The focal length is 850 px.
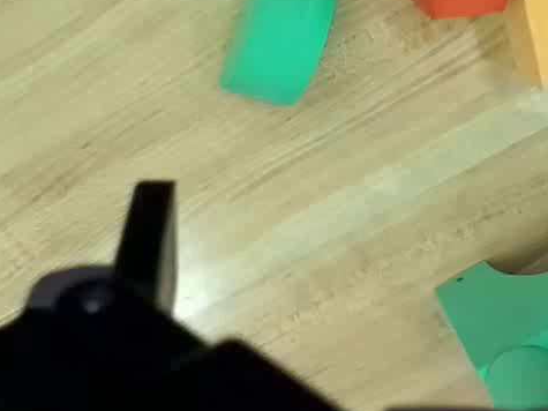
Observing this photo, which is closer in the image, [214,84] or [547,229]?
[214,84]

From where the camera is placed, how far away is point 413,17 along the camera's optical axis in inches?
17.08

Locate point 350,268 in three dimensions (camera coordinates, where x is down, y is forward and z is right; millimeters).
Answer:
(36, 502, 44)

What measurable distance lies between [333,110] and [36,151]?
15.9 cm

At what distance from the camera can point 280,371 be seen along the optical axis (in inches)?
3.74

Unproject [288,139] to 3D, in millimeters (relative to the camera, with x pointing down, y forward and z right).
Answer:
(-36, 457, 8)

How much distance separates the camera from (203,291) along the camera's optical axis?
497mm

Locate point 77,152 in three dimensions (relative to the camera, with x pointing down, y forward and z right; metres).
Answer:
(-0.028, 0.444, -0.104)

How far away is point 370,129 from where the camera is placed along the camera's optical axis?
1.514 feet

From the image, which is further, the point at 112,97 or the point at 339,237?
the point at 339,237

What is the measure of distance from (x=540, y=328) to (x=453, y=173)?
9.5cm

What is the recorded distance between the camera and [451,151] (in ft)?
1.557

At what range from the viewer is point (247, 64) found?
40.1cm

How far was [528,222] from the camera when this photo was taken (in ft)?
1.654

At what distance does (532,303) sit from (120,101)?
0.802 feet

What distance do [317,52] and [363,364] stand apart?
0.738 ft

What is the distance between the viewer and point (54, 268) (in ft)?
1.561

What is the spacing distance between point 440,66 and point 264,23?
112 mm

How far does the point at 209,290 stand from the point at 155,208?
1.172 feet

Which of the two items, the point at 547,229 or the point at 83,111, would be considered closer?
the point at 83,111

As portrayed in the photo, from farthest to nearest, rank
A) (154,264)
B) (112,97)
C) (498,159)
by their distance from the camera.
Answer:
(498,159), (112,97), (154,264)

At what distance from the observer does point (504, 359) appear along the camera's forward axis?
0.444 m

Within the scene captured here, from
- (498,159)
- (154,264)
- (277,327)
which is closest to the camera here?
(154,264)
